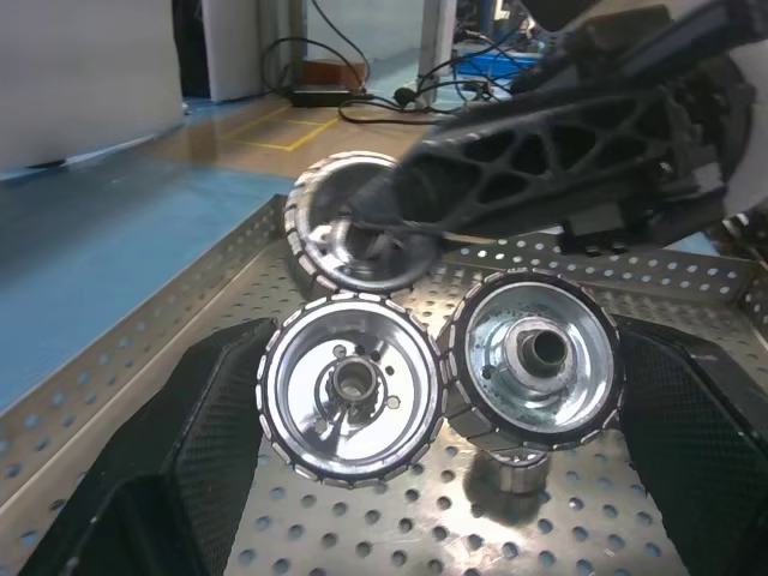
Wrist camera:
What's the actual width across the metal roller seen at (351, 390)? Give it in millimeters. 34 millimeters
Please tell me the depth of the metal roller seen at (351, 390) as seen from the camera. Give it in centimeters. 8.9 centimeters
